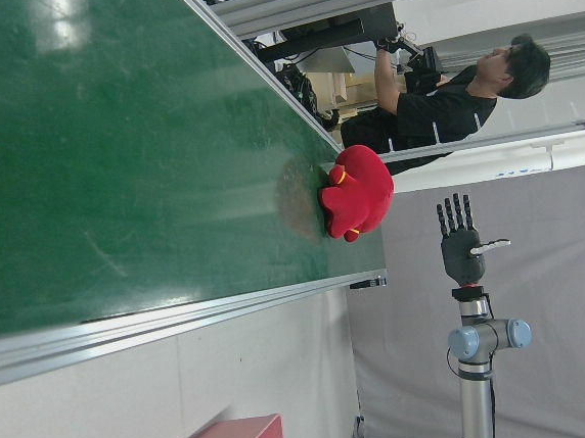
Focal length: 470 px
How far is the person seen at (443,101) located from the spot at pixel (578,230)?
approx. 0.7 meters
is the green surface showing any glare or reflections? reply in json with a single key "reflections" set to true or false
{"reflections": true}
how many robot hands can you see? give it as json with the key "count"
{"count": 1}
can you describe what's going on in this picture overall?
the view is turned sideways and shows a shiny green tabletop with metal edging and a red plush-looking thing with yellow bits on it. someone in black clothes is beside the table holding some dark equipment, and a robot arm with a dark hand is off to the other side. the background is mostly pale walls and floor.
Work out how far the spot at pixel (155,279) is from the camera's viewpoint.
approx. 0.3 meters
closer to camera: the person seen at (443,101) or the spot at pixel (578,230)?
the spot at pixel (578,230)
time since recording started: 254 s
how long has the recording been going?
254 seconds
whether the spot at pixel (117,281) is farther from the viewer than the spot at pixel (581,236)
no
